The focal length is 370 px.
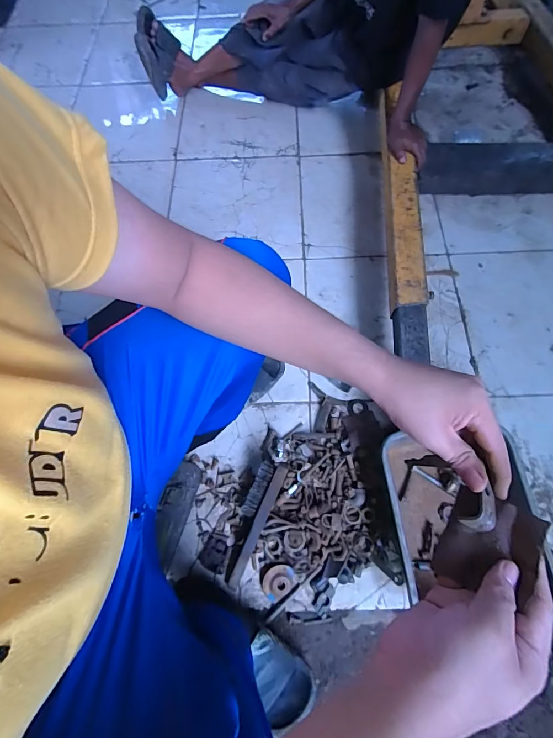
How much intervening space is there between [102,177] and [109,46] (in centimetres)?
152.5

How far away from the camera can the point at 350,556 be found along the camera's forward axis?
30.28 inches

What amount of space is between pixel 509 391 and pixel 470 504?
62.8 centimetres

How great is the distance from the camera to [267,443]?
33.61 inches

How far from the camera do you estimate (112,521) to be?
340 millimetres

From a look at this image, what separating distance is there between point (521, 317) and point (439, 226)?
1.078ft

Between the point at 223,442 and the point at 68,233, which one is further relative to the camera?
the point at 223,442

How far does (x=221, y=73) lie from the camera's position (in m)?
1.049

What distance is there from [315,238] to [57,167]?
86.3 cm

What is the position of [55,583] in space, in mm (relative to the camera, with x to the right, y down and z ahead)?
(-138, 132, 259)

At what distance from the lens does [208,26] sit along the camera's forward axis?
51.91 inches

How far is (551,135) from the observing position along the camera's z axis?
39.76 inches

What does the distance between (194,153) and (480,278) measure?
0.930 m

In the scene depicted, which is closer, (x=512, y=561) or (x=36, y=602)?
(x=36, y=602)

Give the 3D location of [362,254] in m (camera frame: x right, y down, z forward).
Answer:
(0.240, -0.322, 0.973)

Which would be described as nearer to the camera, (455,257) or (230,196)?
(455,257)

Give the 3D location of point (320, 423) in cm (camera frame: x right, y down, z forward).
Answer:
(10.4, 11.4, 85.4)

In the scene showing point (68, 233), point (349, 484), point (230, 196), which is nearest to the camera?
point (68, 233)

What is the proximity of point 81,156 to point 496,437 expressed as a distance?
38.3 centimetres

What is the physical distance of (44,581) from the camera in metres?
0.255

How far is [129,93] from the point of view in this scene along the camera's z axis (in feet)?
4.071

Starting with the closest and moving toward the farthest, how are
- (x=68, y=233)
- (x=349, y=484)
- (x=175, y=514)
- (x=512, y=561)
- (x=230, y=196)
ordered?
(x=68, y=233), (x=512, y=561), (x=175, y=514), (x=349, y=484), (x=230, y=196)

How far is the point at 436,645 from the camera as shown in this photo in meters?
0.269
